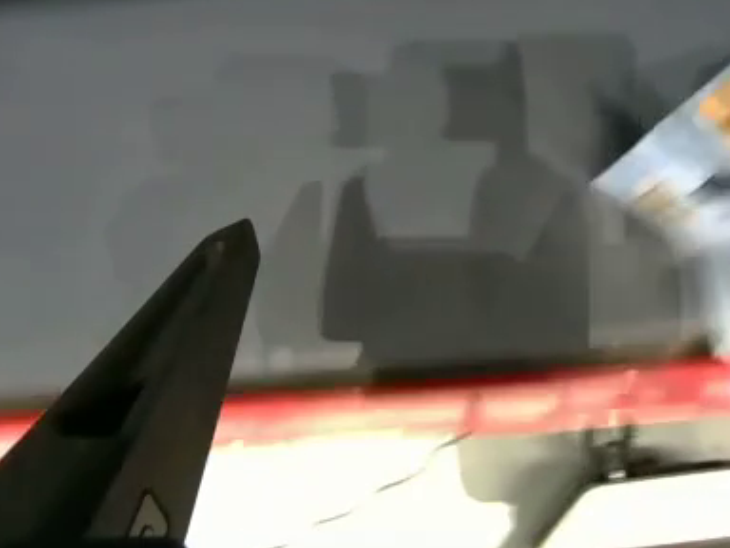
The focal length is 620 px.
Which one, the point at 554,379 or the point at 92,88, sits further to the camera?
the point at 92,88

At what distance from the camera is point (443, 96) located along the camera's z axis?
0.210 m

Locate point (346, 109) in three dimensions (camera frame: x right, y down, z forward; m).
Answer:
(-0.005, -0.055, 0.215)

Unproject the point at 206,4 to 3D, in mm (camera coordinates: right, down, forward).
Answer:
(-53, -93, 226)

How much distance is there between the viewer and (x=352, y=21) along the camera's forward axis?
0.218 metres

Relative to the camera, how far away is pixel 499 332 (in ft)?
0.659

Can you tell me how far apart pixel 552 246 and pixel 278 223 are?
9.0 centimetres

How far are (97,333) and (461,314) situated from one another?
118mm

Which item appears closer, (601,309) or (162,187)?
(601,309)

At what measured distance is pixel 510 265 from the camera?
20.2cm

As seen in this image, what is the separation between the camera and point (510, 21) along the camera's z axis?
210mm

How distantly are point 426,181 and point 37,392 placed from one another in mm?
143

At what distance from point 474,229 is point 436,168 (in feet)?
0.079

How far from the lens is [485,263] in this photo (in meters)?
0.203

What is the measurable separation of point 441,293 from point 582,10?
10.9 centimetres

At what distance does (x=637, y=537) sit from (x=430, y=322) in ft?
2.583

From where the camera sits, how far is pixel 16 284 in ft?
0.737

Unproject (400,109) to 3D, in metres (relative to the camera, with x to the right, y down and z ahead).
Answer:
(0.013, -0.055, 0.212)

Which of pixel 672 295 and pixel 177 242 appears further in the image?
pixel 177 242

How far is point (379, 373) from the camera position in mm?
205

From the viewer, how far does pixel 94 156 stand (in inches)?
8.90
